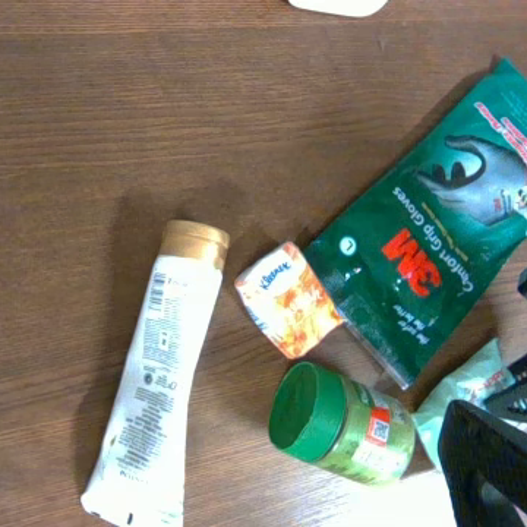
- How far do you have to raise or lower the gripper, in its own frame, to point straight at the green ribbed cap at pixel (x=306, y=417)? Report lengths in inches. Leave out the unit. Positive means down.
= +6.2
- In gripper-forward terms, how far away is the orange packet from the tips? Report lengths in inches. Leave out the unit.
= 9.3
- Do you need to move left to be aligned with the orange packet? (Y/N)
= N
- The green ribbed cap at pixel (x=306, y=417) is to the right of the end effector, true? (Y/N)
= Y
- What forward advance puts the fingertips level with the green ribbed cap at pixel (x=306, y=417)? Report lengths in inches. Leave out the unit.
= 6.6
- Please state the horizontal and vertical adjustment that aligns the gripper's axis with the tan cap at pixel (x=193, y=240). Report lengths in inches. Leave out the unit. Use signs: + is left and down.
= +0.4, +2.2
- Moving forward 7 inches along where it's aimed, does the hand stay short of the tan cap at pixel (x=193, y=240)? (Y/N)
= Y
